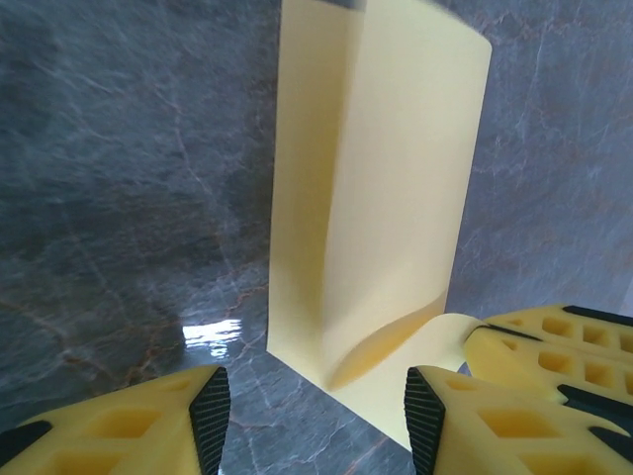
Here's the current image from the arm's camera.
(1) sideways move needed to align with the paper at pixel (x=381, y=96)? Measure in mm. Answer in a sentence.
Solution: The side offset from the fingertips to the paper at pixel (x=381, y=96) works out to 18 mm to the right.
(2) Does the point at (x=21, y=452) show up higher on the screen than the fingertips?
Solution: No.
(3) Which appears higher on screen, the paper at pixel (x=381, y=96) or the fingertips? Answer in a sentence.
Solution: The paper at pixel (x=381, y=96) is higher in the picture.
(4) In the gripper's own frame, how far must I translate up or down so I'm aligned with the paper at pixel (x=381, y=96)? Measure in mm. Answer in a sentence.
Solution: The up/down offset of the paper at pixel (x=381, y=96) from the tool axis, in the end effector's frame, is 60 mm up.
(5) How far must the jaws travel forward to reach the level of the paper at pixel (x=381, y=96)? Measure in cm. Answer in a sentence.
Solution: The along-axis distance from the fingertips to the paper at pixel (x=381, y=96) works out to 4.9 cm.
